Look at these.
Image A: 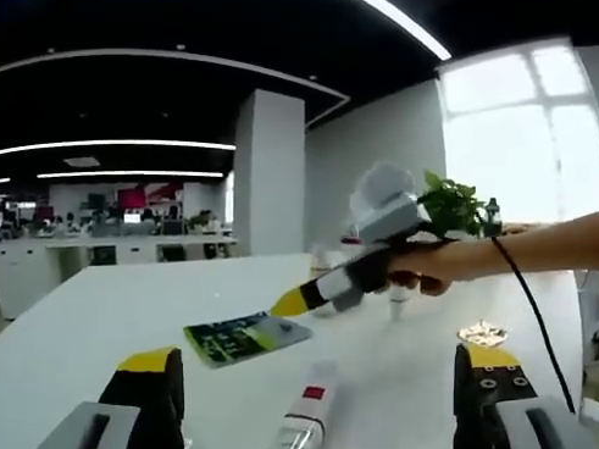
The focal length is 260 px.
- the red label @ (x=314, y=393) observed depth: 0.5 ft.
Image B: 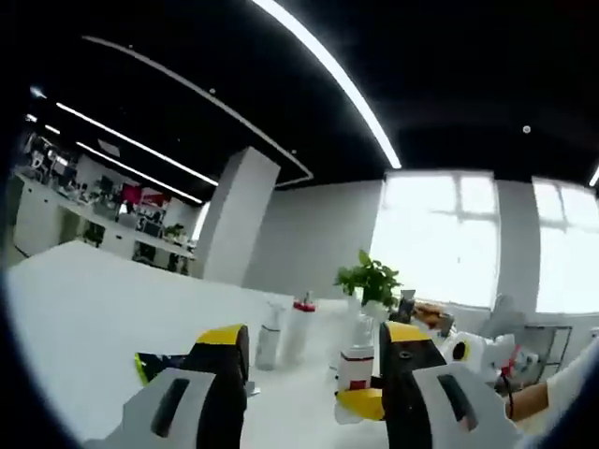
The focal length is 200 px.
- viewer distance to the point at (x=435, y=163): 7.4 ft.
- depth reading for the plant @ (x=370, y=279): 3.1 ft.
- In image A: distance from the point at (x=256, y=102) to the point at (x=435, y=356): 10.2 ft.
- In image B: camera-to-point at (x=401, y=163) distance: 7.3 ft.
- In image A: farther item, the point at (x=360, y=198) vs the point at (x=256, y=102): The point at (x=256, y=102).
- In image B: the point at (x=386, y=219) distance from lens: 8.2 ft.
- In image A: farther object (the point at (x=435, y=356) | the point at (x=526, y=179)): The point at (x=526, y=179).
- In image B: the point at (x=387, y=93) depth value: 5.1 ft.
